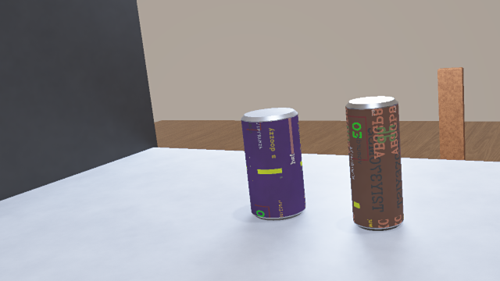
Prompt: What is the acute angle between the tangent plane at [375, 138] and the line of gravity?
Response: around 0 deg

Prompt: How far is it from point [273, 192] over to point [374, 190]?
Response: around 11.7 cm

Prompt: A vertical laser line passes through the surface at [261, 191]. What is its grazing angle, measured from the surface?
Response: around 0 deg

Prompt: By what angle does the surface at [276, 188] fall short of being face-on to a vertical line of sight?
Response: around 90 deg

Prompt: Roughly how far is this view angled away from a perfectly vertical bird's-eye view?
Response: around 78 deg

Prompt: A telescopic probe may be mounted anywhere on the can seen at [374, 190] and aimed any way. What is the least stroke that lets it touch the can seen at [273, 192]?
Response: around 6.4 cm

